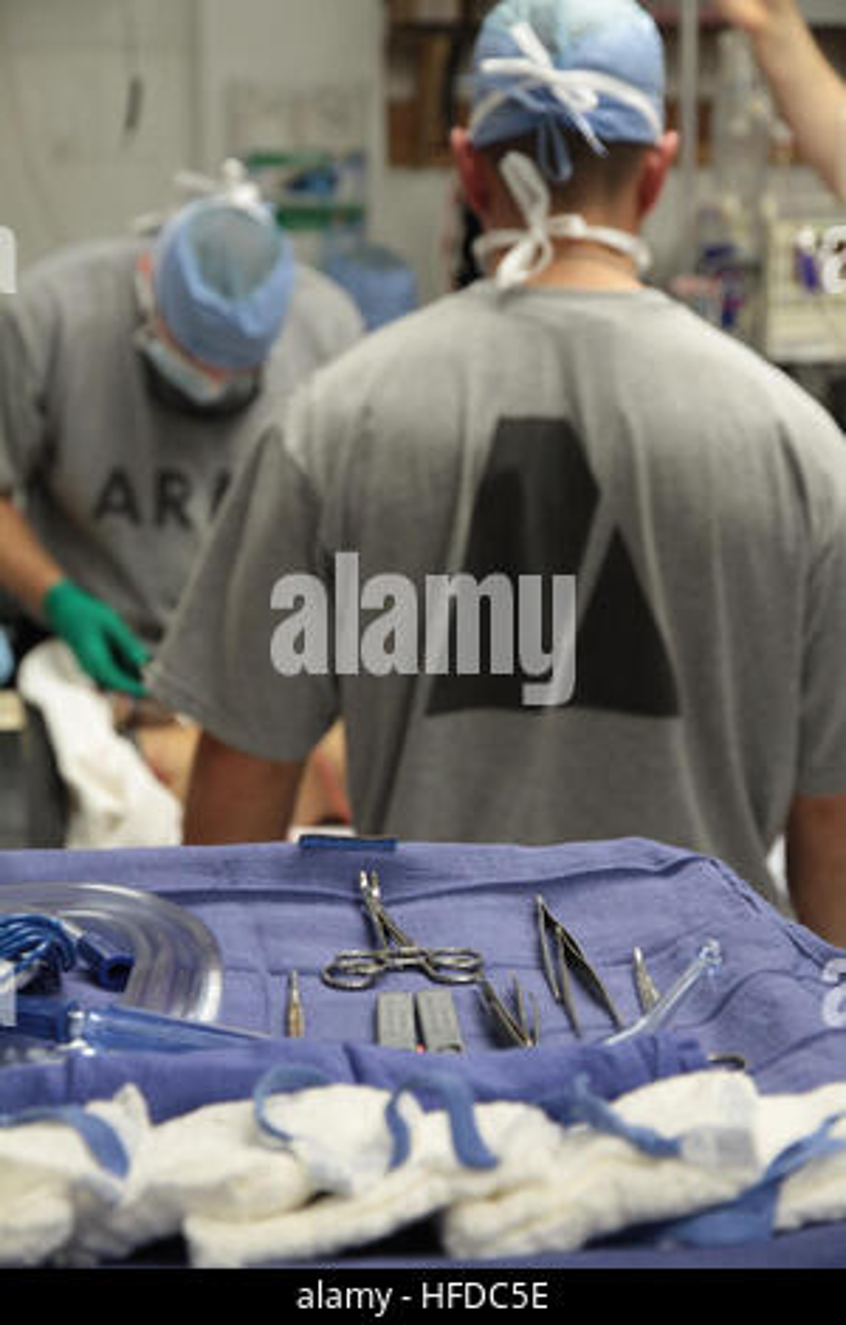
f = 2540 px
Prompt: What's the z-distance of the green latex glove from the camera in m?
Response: 2.91

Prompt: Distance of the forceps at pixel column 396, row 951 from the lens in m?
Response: 1.51

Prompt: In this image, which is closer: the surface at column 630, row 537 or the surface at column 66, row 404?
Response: surface at column 630, row 537

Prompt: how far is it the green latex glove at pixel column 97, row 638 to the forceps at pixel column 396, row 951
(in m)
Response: 1.46

